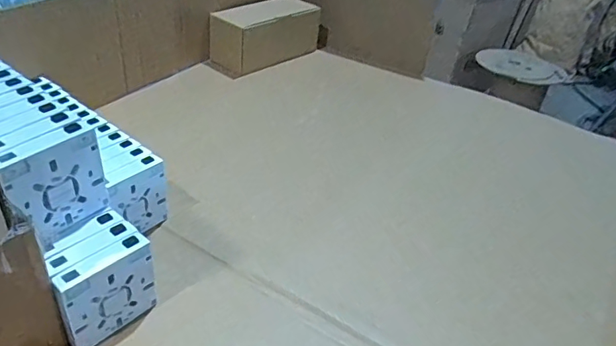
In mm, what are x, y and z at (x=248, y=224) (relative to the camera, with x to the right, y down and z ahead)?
(-73, 64, 588)

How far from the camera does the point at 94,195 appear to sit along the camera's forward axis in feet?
1.45

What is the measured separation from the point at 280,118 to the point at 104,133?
337mm

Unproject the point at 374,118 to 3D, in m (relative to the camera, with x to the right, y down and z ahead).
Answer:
(0.108, -0.090, 0.807)

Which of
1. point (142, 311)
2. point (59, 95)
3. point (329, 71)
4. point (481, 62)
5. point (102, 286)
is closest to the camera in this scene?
point (102, 286)

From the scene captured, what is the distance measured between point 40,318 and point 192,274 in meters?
0.16

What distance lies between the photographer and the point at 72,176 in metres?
0.41

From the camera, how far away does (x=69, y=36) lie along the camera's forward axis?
66.8 cm

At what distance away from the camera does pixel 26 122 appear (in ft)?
1.32

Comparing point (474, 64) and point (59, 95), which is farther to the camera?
point (474, 64)

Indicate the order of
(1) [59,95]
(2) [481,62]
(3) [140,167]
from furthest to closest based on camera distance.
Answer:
(2) [481,62] > (1) [59,95] > (3) [140,167]

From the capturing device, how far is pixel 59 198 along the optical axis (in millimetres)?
412

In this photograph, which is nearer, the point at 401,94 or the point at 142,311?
the point at 142,311

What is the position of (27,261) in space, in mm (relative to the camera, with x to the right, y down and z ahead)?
(-208, 66, 344)

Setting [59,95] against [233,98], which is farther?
[233,98]

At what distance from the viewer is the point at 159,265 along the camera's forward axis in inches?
20.40

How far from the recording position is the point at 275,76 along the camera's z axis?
92.8 cm

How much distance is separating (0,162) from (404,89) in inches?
26.42

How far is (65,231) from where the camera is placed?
42.4 centimetres

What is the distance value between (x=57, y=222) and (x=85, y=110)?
21.9 cm

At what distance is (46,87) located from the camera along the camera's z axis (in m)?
0.62

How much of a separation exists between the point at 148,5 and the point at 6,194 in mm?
508

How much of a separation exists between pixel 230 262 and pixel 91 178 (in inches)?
7.04
